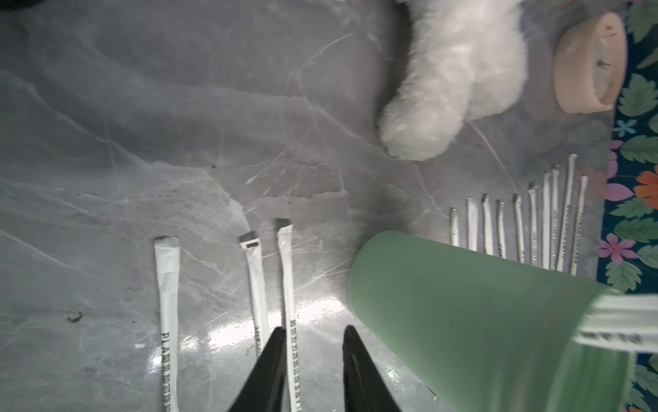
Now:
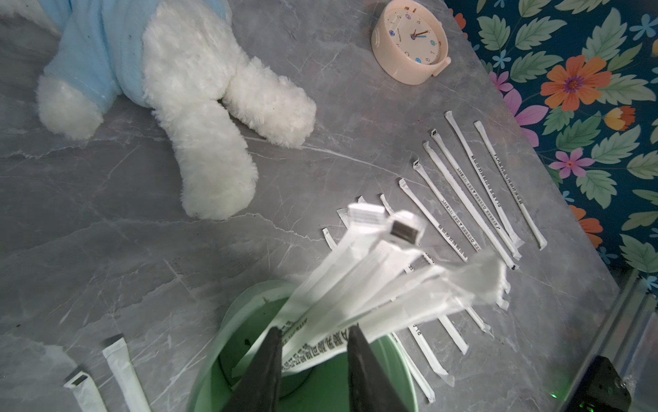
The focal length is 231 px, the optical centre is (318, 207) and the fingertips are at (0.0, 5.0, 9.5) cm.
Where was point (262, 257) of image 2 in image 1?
[404, 209]
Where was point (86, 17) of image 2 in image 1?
out of view
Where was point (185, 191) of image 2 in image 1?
[396, 114]
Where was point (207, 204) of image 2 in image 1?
[405, 137]
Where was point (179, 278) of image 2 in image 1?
[343, 193]
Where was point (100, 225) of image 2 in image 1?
[301, 102]
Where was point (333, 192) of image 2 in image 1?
[471, 179]
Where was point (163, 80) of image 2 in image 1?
out of view
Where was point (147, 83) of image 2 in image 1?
out of view
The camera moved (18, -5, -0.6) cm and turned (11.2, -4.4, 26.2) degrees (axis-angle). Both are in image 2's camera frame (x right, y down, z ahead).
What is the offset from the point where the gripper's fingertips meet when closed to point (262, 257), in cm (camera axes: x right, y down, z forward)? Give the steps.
Same point in image 1: (404, 209)
Lens distortion: small
With the camera's turn undone = (404, 209) rotated by (-11.2, 4.4, -26.2) degrees = (427, 210)
Disparity in x = 427 - 262 = 165 px
Pixels from centre = 427 - 318 = 109 px
Depth = (focal length · move right - pixels from centre · move ahead) / disparity = (231 · 18 - 109 · (-0.6)) / 165 = (4158 - (-65.4)) / 165 = 4223.4 / 165 = 25.6 cm
Right of the camera ≈ -6.2 cm
Down from the camera ≈ 5.2 cm
Offset = (right, down, depth) - fingertips = (-6.2, 5.2, 25.6) - (0.0, 5.0, 9.5) = (-6.2, 0.2, 16.1) cm
Is that point where the fingertips would close? no
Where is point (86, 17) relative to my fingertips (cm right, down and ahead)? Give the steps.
Same point in image 1: out of view, so can't triangulate
Depth by eye ≈ 17.2 cm
Right of the camera ≈ -17.4 cm
Down from the camera ≈ -13.3 cm
Offset = (right, down, depth) - fingertips = (-17.4, -13.3, 17.2) - (0.0, 5.0, 9.5) = (-17.4, -18.3, 7.7) cm
Is that point where the fingertips would close? no
